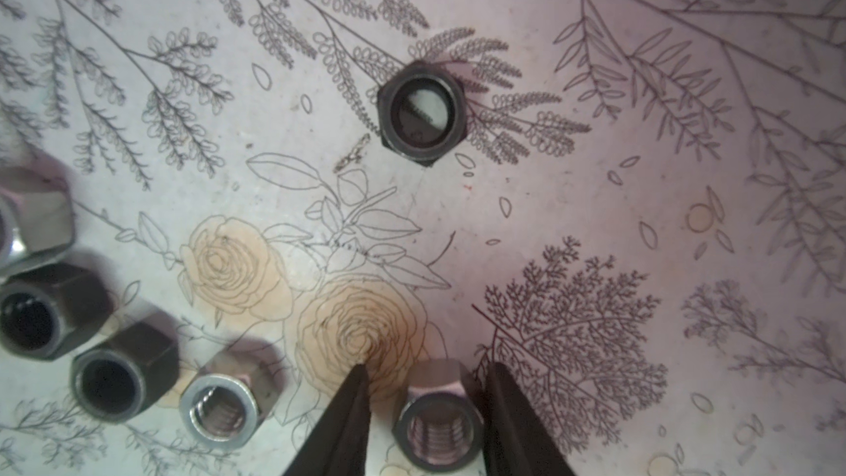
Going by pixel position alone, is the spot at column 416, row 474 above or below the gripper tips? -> The spot at column 416, row 474 appears below the gripper tips in the image.
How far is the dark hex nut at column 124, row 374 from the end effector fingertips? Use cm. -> Close to 8.4 centimeters.
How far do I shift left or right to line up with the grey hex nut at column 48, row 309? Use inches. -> Just about 3.8 inches left.
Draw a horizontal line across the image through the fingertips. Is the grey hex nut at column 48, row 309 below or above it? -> The grey hex nut at column 48, row 309 appears above the fingertips in the image.
